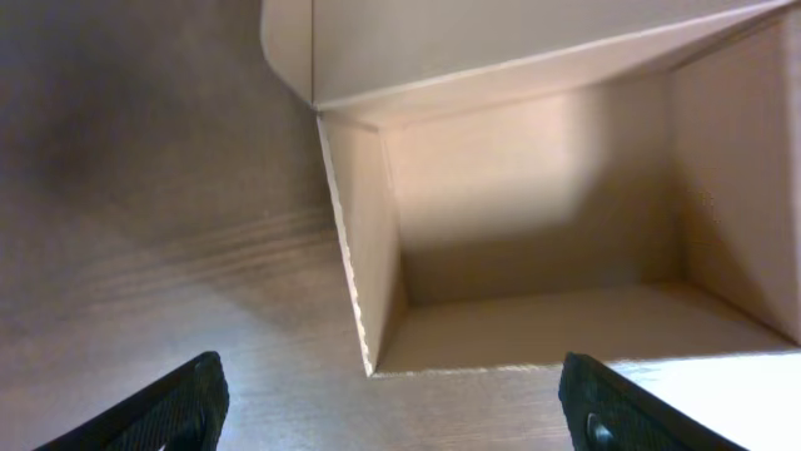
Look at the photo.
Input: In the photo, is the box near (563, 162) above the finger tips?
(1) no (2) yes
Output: 2
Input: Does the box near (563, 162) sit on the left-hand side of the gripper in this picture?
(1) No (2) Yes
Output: 1
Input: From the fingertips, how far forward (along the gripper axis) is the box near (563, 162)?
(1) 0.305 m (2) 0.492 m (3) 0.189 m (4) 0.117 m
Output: 3
